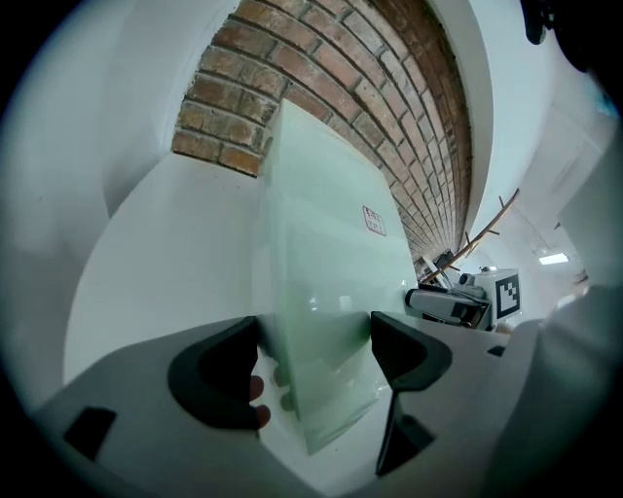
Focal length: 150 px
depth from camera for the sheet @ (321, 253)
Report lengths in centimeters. 8.9
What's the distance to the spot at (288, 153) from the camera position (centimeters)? 9.2
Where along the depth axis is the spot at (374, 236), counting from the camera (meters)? 0.121
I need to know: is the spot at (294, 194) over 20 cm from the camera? no
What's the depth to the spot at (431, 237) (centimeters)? 120.6
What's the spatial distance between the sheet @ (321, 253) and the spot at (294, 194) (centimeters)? 4.0
